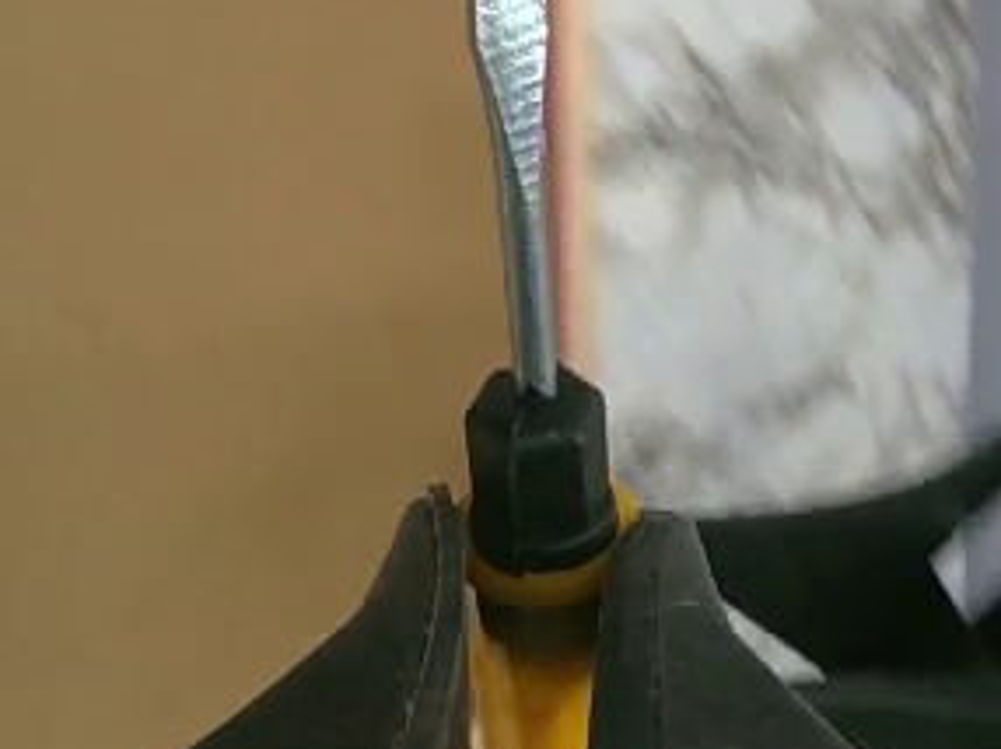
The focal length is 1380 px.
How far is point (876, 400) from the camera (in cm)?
71.6
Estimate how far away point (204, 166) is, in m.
0.36
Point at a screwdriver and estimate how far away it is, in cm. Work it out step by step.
Position in the image: (551, 512)
Opposite edges: (467, 432), (607, 432)
Size in the image = 607 − 467 = 140 px
True size ≈ 1.3 cm
Distance = focal length × true size / size in the image = 1380 × 1.3 / 140 = 12.8 cm
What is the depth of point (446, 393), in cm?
44.4
